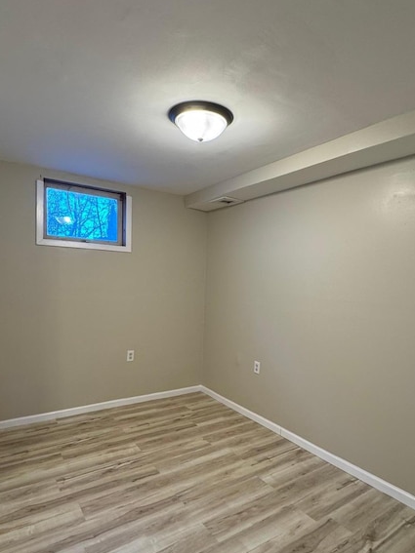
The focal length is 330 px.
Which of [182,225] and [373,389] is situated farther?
[182,225]

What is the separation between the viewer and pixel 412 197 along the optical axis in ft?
7.20

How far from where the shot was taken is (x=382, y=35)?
1.36 m

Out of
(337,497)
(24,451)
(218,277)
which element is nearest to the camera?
(337,497)

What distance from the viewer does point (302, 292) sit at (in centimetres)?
288

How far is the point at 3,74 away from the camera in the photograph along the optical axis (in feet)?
5.66

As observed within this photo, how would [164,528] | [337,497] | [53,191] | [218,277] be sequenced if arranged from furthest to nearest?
[218,277] → [53,191] → [337,497] → [164,528]

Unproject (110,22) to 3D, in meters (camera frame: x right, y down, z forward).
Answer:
(-0.36, -0.94, 1.37)

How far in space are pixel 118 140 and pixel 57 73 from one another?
2.51ft

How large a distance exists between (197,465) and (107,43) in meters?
2.59

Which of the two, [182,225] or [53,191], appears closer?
[53,191]

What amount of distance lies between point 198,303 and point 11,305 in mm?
1992

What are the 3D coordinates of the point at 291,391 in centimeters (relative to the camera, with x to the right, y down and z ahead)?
(76, 106, 290)

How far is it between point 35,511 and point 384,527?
2.08 m

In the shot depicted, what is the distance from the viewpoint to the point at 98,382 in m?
3.40

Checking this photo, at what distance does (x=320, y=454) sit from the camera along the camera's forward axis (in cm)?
259

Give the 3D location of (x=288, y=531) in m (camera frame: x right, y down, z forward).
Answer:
(0.46, 1.47, 1.76)

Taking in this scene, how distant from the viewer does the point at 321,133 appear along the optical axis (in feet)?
7.28

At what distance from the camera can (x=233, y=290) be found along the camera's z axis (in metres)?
3.66

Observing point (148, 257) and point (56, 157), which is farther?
point (148, 257)

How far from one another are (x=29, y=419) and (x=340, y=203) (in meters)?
3.32

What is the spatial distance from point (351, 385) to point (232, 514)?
1.25 m

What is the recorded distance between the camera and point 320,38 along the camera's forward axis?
1399 millimetres
